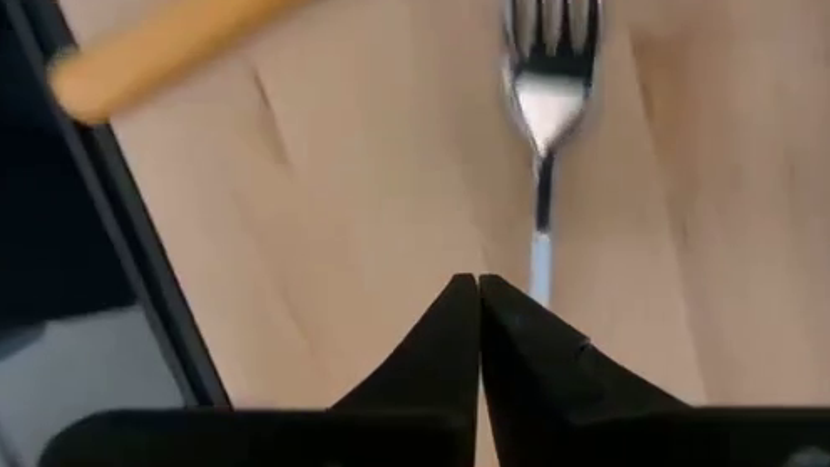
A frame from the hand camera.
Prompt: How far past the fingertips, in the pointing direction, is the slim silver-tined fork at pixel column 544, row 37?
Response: 32 mm

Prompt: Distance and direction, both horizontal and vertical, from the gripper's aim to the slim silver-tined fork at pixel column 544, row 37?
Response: right by 15 mm, up by 47 mm

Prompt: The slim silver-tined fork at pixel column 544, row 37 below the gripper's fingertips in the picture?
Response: no

